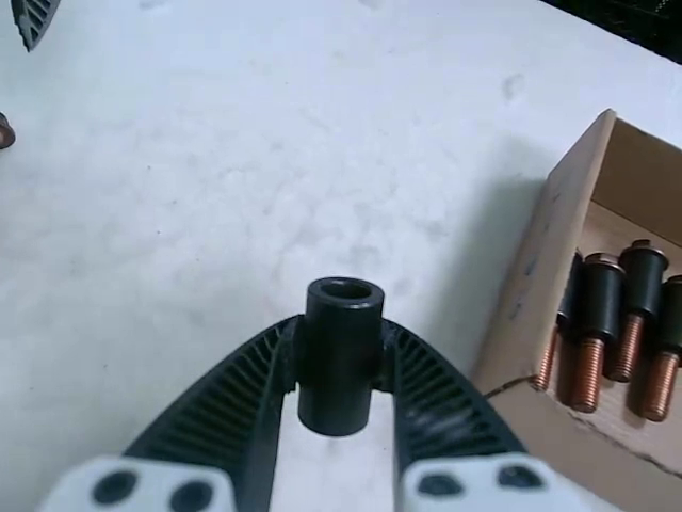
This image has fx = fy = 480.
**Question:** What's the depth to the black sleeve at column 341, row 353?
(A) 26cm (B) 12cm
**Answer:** B

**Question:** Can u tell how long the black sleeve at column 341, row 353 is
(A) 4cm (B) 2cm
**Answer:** A

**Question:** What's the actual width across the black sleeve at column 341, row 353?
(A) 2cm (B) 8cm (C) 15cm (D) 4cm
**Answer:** A

